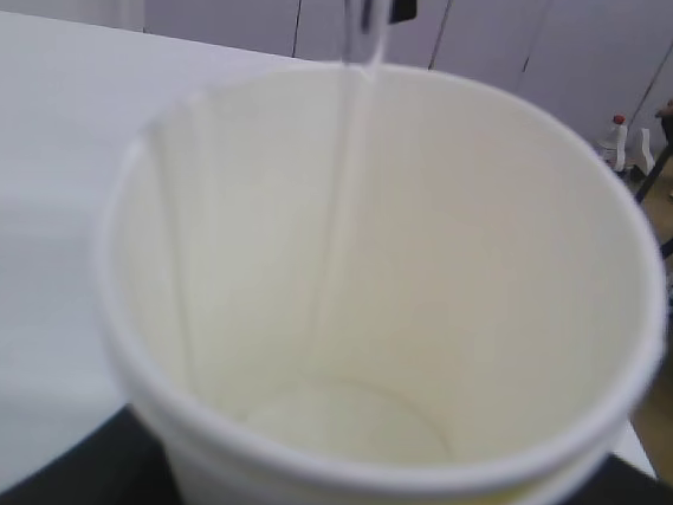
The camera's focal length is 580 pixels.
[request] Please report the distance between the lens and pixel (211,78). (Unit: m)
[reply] About 0.385 m.
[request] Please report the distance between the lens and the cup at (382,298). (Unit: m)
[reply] About 0.135 m.
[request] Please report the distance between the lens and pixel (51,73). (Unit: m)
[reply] About 0.349 m.
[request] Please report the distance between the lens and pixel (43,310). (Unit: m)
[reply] About 0.215 m.
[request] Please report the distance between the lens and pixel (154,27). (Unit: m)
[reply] About 1.122 m.
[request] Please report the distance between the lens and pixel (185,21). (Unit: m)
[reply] About 1.127 m.
